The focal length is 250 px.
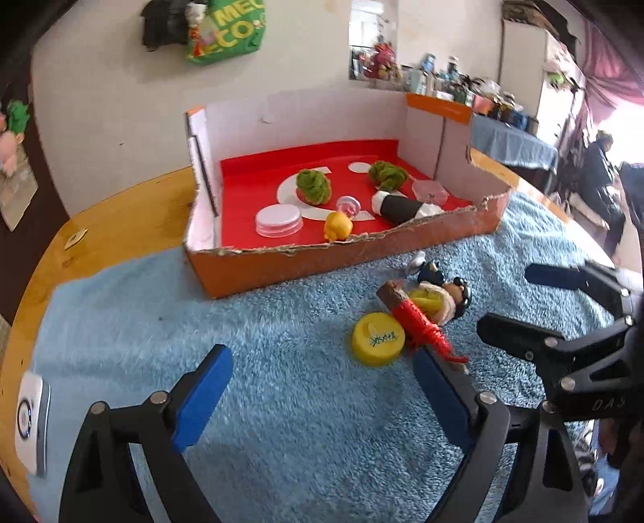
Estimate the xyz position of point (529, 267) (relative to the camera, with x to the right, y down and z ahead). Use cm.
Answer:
(17.3, -1.0, 15.2)

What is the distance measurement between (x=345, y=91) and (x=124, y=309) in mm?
342

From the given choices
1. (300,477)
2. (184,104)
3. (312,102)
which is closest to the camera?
(300,477)

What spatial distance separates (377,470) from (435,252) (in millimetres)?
165

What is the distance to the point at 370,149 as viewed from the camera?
0.32 metres

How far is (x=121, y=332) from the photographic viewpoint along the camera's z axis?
13.7 centimetres

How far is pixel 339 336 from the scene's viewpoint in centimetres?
14.0

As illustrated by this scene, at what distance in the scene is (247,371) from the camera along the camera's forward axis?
12.5cm

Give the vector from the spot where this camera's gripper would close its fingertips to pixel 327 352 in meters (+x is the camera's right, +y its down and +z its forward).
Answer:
(0.003, 0.006, 0.003)

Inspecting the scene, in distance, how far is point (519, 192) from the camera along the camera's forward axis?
28.9 cm

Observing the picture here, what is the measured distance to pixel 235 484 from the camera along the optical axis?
0.08 metres

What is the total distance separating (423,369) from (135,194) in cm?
45.8

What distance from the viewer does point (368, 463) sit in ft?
0.30

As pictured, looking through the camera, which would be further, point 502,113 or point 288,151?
point 502,113

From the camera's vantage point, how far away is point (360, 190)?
25.8cm

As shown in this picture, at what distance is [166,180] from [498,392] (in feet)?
1.61

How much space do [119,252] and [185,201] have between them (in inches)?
4.23

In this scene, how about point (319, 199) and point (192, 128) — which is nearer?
point (192, 128)

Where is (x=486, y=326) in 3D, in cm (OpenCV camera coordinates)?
(8.9, 2.5, 11.2)

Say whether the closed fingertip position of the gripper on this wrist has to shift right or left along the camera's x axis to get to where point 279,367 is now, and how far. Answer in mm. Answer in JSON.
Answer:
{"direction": "left", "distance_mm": 23}

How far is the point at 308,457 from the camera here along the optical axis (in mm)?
97

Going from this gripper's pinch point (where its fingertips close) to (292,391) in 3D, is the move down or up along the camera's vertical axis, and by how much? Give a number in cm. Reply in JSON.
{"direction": "down", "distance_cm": 2.4}

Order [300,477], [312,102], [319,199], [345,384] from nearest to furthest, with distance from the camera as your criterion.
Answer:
[300,477]
[345,384]
[319,199]
[312,102]

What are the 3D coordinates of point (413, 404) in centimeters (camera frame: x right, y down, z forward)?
(4.7, 6.5, 11.2)

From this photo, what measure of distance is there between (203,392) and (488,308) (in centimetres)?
18.2

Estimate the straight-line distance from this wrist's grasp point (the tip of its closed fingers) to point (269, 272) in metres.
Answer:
0.05

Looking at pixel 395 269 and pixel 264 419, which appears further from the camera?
pixel 395 269
